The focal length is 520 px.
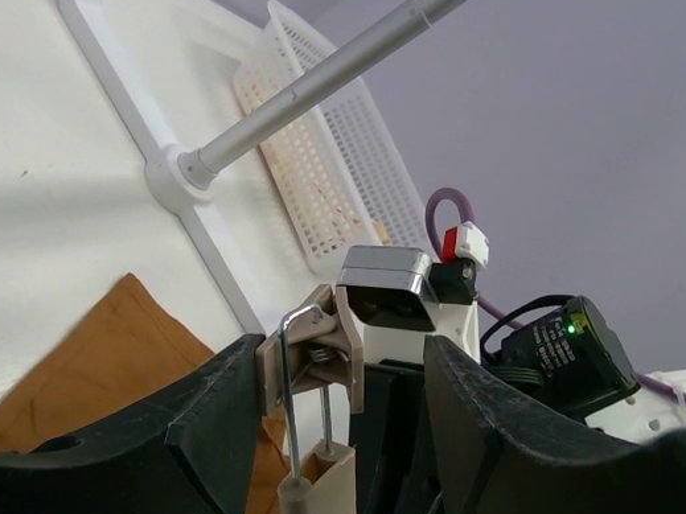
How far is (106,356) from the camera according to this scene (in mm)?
325

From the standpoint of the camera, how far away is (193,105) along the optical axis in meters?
0.56

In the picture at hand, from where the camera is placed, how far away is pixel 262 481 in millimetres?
381

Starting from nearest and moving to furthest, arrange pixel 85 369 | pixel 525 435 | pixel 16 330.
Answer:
pixel 525 435, pixel 16 330, pixel 85 369

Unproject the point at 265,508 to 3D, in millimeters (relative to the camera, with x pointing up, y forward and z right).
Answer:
(-184, 369, -57)

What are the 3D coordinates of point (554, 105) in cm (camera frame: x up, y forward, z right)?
(22.6, 76.8, 31.6)

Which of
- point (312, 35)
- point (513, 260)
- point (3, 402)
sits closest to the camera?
point (3, 402)

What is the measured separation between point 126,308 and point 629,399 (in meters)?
0.35

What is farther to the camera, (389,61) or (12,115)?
(389,61)

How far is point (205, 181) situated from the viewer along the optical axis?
44.7 cm

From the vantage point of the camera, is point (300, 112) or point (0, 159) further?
point (300, 112)

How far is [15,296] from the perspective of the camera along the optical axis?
29.5 cm

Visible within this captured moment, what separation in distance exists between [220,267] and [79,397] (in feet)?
0.57

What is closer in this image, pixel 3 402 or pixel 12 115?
pixel 3 402

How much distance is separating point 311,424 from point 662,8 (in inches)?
28.21

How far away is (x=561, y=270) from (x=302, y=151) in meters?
0.45

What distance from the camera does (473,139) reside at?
82.0cm

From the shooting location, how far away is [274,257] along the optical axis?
0.56m

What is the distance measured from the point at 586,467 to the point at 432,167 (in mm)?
836

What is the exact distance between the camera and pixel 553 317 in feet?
0.90

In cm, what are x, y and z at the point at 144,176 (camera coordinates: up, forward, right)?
(6.6, 44.0, -16.4)

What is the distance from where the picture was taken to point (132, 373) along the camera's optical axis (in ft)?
1.10

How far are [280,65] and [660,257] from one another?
0.59m
